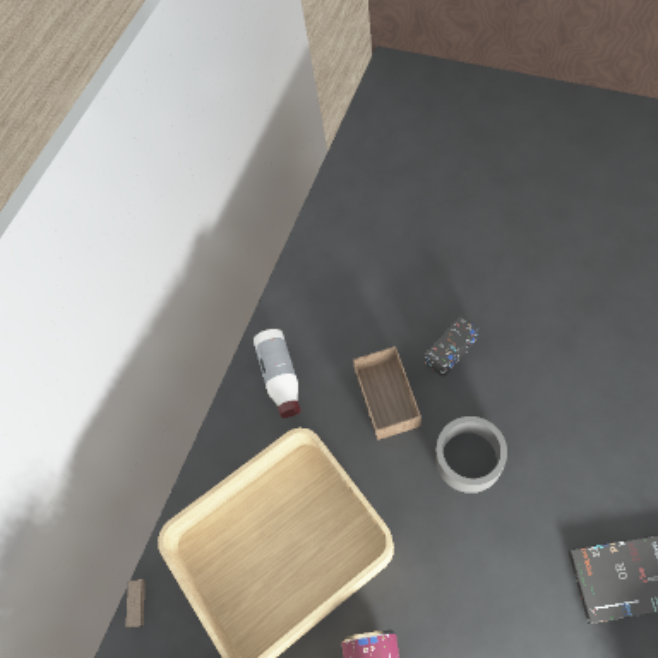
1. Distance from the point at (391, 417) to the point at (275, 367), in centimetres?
18.2
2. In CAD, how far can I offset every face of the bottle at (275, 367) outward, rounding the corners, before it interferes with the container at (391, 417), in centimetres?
8.5
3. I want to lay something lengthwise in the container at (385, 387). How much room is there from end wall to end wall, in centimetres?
10.8
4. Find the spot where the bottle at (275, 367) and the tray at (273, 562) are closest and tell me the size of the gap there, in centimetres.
3.8
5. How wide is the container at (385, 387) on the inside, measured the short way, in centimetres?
6.2
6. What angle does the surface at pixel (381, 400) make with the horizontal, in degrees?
0
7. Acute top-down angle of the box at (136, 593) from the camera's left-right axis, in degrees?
85
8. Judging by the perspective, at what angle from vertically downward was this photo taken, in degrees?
27
